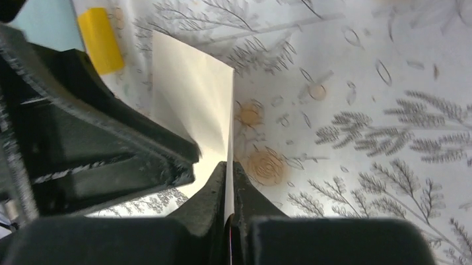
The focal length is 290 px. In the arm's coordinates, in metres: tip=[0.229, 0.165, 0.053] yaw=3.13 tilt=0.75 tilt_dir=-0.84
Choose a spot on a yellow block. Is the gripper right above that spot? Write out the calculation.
Yellow block: pixel (103, 49)
Going straight down, the gripper lands at: (270, 138)
Error right in the image ≈ -0.146 m
Error up in the image ≈ 0.053 m
Image right, in the arm's axes = (cos(yaw), sin(yaw)) = (cos(3.13), sin(3.13)) = (-1.000, 0.012)
Image up, in the arm's axes = (-sin(yaw), cos(yaw)) = (-0.012, -1.000)
Move = error right × image right + error up × image up = -0.146 × (-1.000, 0.012) + 0.053 × (-0.012, -1.000) = (0.145, -0.055) m
New position = tip + move = (0.229, 0.165) + (0.145, -0.055) = (0.374, 0.110) m
Length of the move = √(0.145² + (-0.055)²) = 0.155 m
Lined up (within 0.02 m)? 0.155 ≥ 0.02, so no
